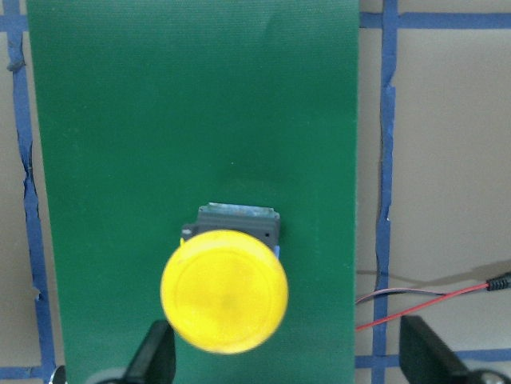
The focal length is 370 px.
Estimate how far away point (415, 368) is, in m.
0.13
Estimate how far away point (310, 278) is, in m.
0.18
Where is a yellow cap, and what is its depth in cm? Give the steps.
Location: (224, 292)
Endpoints: (160, 291), (287, 291)
Size in pixels = 287 − 160 = 127 px
Real size ≈ 4.7 cm
Depth = focal length × real size / size in pixels = 370 × 4.7 / 127 = 13.7 cm
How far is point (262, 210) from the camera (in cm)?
17.7
